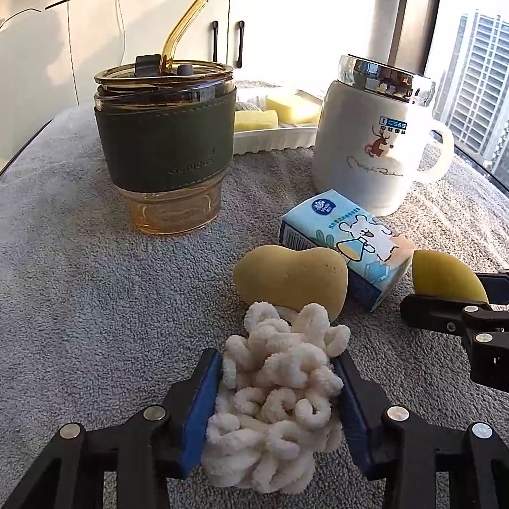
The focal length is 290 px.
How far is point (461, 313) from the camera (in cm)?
12.1
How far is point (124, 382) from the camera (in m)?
0.125
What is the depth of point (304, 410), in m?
0.089
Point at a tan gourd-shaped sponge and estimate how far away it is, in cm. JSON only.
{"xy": [291, 283], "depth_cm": 13.5}
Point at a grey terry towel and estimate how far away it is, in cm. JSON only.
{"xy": [39, 312], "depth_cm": 14.2}
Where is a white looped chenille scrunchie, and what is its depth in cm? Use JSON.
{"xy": [277, 397], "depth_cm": 9.4}
